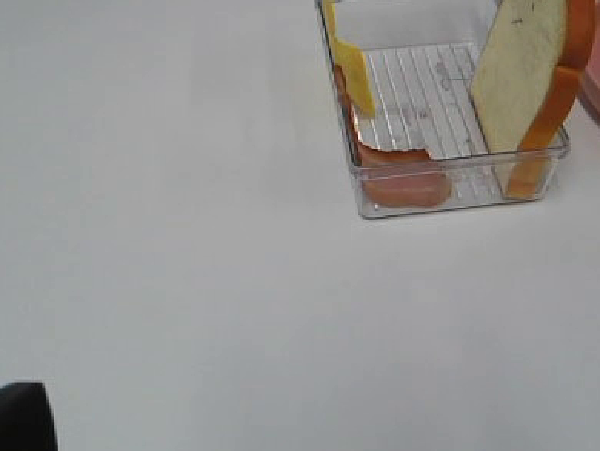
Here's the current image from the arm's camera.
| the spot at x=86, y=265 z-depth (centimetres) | 46.5 |
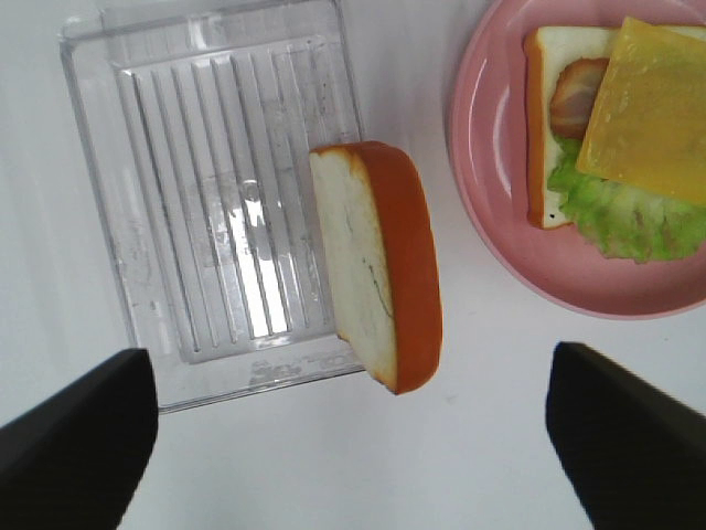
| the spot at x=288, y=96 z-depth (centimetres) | 30.9 |
